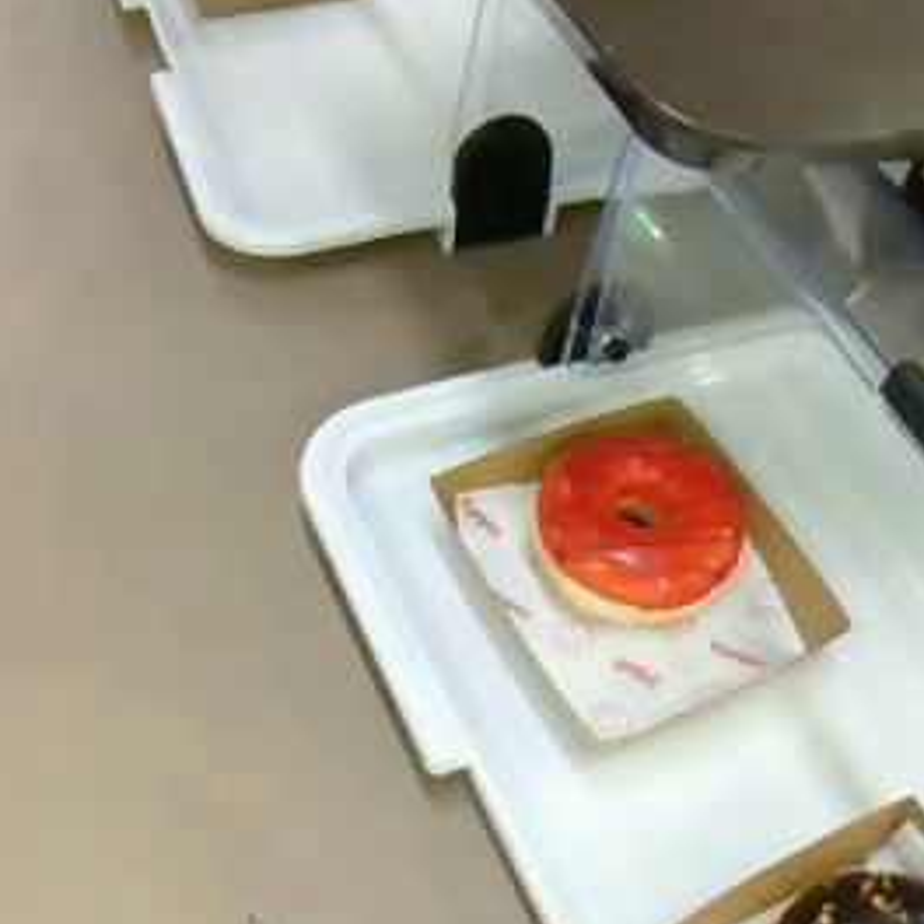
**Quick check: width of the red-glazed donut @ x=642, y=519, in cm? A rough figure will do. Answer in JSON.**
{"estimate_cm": 9}

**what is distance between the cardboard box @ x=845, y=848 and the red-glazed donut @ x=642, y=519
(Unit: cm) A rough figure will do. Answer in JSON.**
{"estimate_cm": 16}

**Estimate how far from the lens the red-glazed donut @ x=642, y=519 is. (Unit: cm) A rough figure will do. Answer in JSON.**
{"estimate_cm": 53}

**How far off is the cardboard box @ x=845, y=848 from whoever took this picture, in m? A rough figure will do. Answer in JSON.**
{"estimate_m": 0.47}

